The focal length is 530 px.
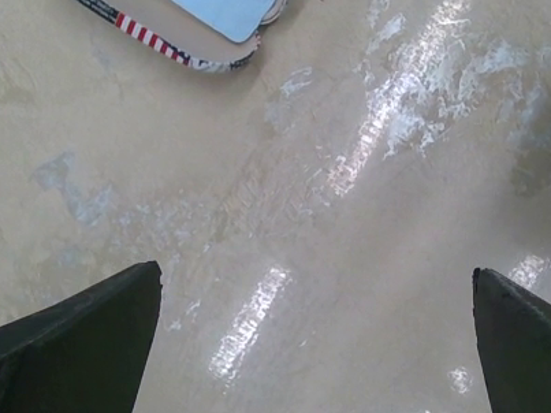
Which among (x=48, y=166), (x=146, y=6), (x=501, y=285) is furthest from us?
(x=48, y=166)

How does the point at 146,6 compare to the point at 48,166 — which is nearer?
the point at 146,6

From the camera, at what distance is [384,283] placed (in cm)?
33.2

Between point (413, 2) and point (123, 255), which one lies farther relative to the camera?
point (123, 255)

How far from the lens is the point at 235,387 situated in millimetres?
349

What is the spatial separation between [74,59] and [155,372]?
0.218 meters

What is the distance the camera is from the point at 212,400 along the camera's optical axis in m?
0.352

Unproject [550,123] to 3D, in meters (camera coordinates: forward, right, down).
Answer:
(0.315, 0.173, -0.052)

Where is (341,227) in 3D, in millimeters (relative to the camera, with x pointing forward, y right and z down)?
(339, 42, 13)

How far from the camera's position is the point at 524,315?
10.2 centimetres

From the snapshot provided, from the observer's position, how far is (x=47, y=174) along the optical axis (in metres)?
0.381

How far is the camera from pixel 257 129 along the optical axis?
1.157 feet

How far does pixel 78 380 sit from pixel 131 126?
0.283 metres

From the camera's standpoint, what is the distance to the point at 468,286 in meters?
0.322

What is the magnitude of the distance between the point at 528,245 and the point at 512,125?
76 millimetres

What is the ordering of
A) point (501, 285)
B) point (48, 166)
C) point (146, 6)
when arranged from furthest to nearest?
point (48, 166) → point (146, 6) → point (501, 285)

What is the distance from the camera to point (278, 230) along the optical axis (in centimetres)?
34.7

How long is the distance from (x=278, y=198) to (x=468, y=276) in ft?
0.427

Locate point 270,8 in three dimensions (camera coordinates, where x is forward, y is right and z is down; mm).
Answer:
(338, -3, -126)

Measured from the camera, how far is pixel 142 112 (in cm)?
36.9

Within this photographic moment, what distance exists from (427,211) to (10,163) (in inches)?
11.16

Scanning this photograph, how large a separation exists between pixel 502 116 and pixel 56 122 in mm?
297

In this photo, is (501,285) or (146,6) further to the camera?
(146,6)
